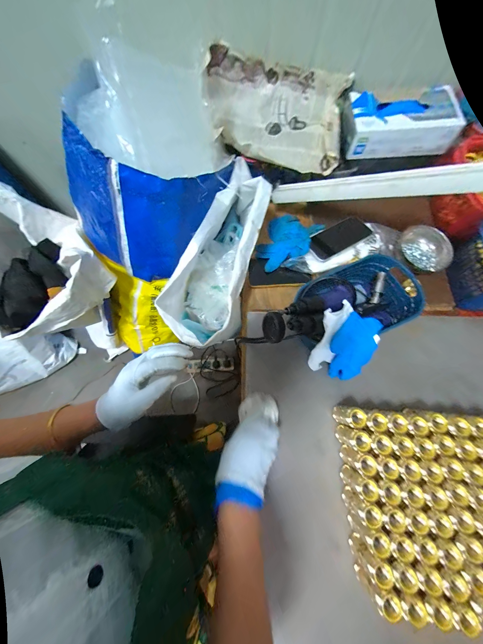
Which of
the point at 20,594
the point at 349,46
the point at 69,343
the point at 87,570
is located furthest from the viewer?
the point at 69,343

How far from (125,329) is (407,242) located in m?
0.902

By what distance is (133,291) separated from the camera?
24.55 inches

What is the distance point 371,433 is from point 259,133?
0.683 m

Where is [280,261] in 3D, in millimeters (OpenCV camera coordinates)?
(93, -145, 494)

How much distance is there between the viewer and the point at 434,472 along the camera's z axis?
313mm

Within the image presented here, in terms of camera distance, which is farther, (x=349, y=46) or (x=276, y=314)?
(x=349, y=46)

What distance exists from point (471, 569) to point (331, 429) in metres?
0.221

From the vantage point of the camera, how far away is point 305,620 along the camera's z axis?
31.2cm

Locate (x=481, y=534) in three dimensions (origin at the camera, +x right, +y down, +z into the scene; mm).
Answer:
(338, 300, 293)

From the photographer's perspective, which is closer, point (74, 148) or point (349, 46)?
point (74, 148)

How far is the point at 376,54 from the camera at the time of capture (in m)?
0.430

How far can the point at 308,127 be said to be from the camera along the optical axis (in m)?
0.498

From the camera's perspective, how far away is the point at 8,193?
0.467m

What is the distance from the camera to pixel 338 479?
1.205ft

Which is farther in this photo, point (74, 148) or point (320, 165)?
point (320, 165)

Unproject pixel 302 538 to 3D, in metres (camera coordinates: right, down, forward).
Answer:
(0.101, 0.362, 0.348)

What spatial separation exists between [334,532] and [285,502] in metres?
0.085

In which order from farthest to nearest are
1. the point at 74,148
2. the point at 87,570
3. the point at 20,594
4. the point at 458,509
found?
the point at 74,148, the point at 458,509, the point at 87,570, the point at 20,594

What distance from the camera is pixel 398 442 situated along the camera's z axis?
33.2cm

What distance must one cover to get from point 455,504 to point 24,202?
100.4cm

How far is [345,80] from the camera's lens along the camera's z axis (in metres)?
0.457

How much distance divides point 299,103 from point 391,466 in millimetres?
762
